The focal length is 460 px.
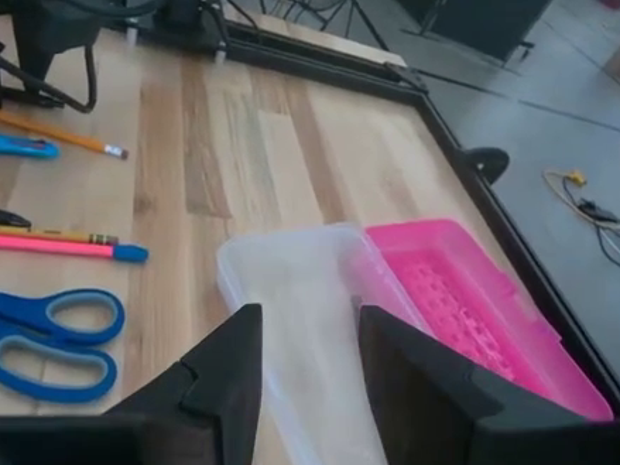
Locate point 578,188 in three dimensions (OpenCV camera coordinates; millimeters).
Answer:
(1701, -277, 3086)

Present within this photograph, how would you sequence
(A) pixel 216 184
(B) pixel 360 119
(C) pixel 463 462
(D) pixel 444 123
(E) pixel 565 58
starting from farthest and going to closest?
(E) pixel 565 58 → (D) pixel 444 123 → (B) pixel 360 119 → (A) pixel 216 184 → (C) pixel 463 462

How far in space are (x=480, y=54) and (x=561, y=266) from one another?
7.930 feet

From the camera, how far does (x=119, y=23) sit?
52.3 centimetres

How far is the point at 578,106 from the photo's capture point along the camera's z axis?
422.1 centimetres

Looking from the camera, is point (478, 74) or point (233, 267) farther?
point (478, 74)

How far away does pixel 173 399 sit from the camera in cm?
6.1

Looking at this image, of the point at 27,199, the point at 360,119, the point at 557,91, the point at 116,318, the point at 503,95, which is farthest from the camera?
the point at 557,91

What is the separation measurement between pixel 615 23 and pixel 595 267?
3.947 m

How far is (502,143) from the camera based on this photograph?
3.095 m

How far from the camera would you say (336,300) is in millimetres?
374

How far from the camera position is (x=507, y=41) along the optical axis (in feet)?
13.076

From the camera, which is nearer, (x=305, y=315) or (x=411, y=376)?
(x=411, y=376)

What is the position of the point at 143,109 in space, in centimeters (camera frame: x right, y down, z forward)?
(-16.7, -12.3, 44.9)

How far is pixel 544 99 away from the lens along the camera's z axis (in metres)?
4.008

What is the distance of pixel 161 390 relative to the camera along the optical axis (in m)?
0.063

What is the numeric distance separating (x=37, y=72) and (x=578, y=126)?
4290 mm

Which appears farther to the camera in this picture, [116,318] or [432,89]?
[432,89]

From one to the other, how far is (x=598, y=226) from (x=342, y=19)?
7.317 feet

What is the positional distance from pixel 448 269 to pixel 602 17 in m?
6.047

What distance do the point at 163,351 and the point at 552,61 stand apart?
5.578m

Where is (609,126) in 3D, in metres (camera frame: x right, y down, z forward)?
(2.543, -0.901, 4.162)

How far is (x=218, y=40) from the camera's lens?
0.563m
